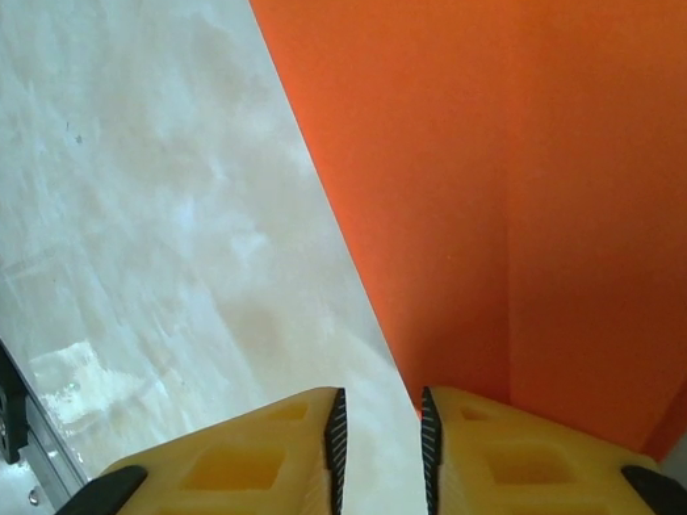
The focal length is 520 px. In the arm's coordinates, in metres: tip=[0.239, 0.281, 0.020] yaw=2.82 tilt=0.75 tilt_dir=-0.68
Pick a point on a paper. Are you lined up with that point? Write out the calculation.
Paper: at (553, 159)
Going straight down, the gripper lands at: (417, 391)
Error right in the picture ≈ 0.024 m
Error up in the picture ≈ 0.047 m
Picture right, in the arm's axes = (cos(yaw), sin(yaw)) = (cos(2.82), sin(2.82)) = (-0.949, 0.316)
Picture up, in the arm's axes = (-sin(yaw), cos(yaw)) = (-0.316, -0.949)
Move = error right · picture right + error up · picture up = 0.024 · (-0.949, 0.316) + 0.047 · (-0.316, -0.949) = (-0.038, -0.037) m
New position = tip + move = (0.239, 0.281) + (-0.038, -0.037) = (0.201, 0.244) m
Distance to move = √((-0.038)² + (-0.037)²) = 0.053 m
Lined up (within 0.02 m)? 0.053 ≥ 0.02, so no
